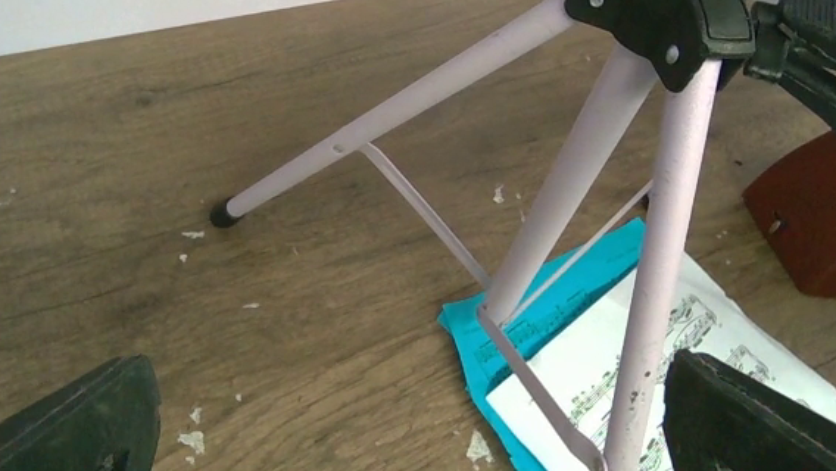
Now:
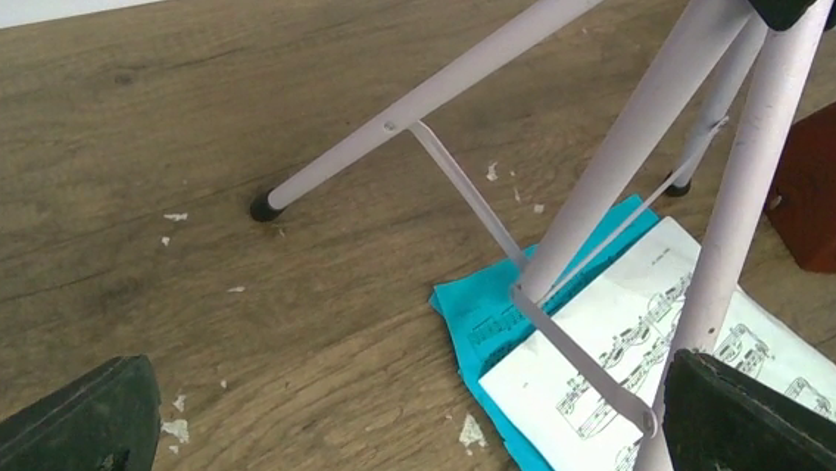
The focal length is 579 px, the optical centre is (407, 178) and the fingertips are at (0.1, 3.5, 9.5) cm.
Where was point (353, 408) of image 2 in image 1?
[364, 423]
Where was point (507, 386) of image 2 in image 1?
[512, 403]
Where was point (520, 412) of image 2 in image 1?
[525, 429]
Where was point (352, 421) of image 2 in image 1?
[362, 435]
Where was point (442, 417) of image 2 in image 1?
[450, 432]
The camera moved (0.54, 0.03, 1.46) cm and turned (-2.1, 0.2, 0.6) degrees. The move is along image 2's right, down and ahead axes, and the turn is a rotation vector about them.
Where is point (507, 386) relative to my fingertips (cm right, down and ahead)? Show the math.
In image 1: (512, 403)
Lens distortion: small
With the camera's turn undone = (512, 403) rotated by (2.1, -0.2, -0.6) degrees = (511, 378)
Disparity in y = 378 − 386 = -8 px, too small to triangulate
Estimated depth ≈ 34.1 cm
Right of the camera = (x − centre x) × depth ÷ focal length = (507 − 407) × 34.1 ÷ 579 = 5.9 cm
Down from the camera = (y − centre y) × depth ÷ focal length = (386 − 178) × 34.1 ÷ 579 = 12.3 cm
Offset = (right, down, depth) − fingertips = (5.9, 12.3, 34.1) − (0.1, 3.5, 9.5) = (5.8, 8.8, 24.6) cm
Between the fingers? no
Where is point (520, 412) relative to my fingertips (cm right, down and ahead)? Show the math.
In image 1: (525, 429)
Lens distortion: small
With the camera's turn undone = (525, 429) rotated by (2.1, -0.2, -0.6) degrees = (524, 403)
Disparity in y = 403 − 412 = -9 px, too small to triangulate
Estimated depth ≈ 33.4 cm
Right of the camera = (x − centre x) × depth ÷ focal length = (520 − 407) × 33.4 ÷ 579 = 6.5 cm
Down from the camera = (y − centre y) × depth ÷ focal length = (412 − 178) × 33.4 ÷ 579 = 13.5 cm
Offset = (right, down, depth) − fingertips = (6.5, 13.5, 33.4) − (0.1, 3.5, 9.5) = (6.4, 10.0, 23.9) cm
Between the fingers? no
